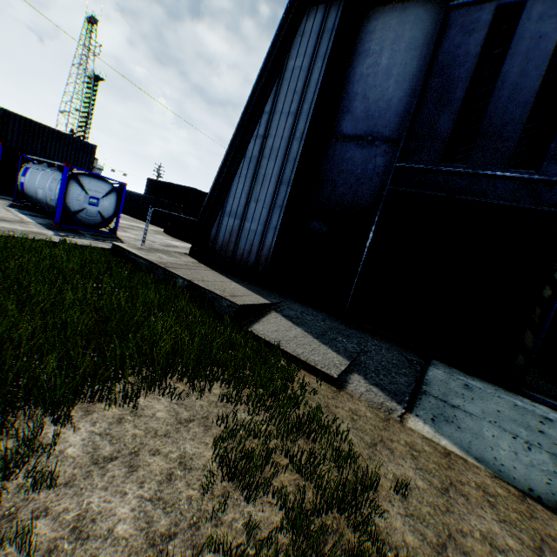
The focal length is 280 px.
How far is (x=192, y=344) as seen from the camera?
5.20 metres

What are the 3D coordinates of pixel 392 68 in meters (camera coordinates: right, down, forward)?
(3.78, -7.00, 9.27)

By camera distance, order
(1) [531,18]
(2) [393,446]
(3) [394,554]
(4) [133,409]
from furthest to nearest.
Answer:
(1) [531,18]
(2) [393,446]
(4) [133,409]
(3) [394,554]

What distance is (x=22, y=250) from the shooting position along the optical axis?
7480 mm

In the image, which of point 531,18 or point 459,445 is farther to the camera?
point 531,18

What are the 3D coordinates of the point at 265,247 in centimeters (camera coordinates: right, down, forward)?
(-54, -124, 1118)

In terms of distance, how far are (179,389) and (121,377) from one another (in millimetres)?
843

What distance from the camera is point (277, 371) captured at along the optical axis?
212 inches

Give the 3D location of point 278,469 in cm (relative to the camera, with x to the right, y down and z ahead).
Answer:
(1, 228, 333)

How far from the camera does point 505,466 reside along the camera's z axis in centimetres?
462

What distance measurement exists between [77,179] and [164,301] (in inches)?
455

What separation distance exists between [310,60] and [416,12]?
3.58 metres

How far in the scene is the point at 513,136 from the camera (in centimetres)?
700

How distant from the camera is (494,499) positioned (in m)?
3.89

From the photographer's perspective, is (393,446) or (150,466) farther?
(393,446)

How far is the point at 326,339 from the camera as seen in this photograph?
23.9 feet

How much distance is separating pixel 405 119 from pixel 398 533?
10.3 m

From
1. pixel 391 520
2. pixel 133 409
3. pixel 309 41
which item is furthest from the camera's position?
pixel 309 41

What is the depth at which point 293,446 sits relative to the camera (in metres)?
3.74

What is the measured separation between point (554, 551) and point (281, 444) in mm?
3465

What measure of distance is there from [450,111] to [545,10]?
272cm

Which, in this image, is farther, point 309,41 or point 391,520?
point 309,41

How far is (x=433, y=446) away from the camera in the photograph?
15.5 ft
